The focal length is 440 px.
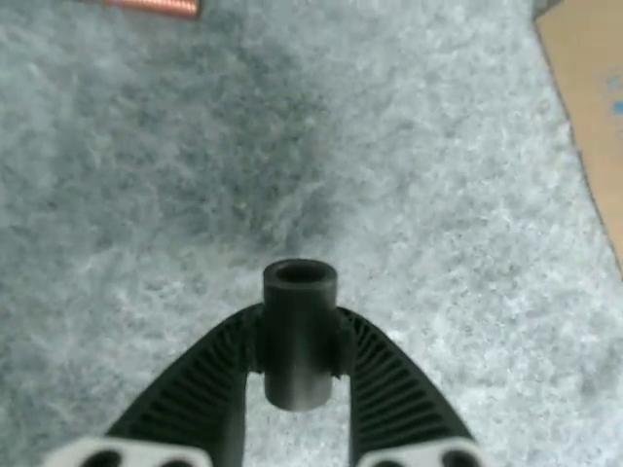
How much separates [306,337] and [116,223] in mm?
77

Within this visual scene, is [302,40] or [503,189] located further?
[503,189]

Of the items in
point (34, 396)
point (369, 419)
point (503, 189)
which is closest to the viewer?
point (369, 419)

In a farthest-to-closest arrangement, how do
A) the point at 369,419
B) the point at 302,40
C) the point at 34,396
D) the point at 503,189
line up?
the point at 503,189 → the point at 302,40 → the point at 34,396 → the point at 369,419

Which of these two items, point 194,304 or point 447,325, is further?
point 447,325

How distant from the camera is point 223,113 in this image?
0.150 m

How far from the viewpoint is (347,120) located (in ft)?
0.531

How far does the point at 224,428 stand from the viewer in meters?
0.083

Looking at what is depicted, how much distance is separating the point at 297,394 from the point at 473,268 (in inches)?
3.77

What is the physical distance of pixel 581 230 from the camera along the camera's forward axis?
0.188m

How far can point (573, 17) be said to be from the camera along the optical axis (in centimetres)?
16.6

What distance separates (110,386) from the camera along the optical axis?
141mm

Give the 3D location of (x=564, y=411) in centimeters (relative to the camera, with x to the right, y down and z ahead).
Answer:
(10.1, 7.4, 18.4)

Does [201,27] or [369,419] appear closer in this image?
[369,419]

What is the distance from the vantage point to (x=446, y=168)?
0.172 meters

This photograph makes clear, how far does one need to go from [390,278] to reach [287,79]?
8.2cm

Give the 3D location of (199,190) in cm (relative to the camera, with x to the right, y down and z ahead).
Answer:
(-4.2, -1.5, 14.8)

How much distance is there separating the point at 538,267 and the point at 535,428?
0.066m

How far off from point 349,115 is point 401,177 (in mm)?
30

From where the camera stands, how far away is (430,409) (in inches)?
3.41

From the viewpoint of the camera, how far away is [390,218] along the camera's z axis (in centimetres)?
16.6

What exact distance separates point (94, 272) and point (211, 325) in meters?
0.040

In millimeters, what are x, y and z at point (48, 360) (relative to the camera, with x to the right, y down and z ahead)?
(-85, 39, 137)
